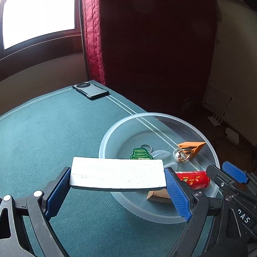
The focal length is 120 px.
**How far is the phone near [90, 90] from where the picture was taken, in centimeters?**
40.3 centimeters

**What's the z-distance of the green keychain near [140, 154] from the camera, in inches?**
7.9 inches

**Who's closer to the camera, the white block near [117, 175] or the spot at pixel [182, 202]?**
The spot at pixel [182, 202]

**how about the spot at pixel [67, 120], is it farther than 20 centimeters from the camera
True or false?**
True

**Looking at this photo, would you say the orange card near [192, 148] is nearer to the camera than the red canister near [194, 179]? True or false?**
False

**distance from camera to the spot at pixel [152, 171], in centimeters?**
10.7 centimeters

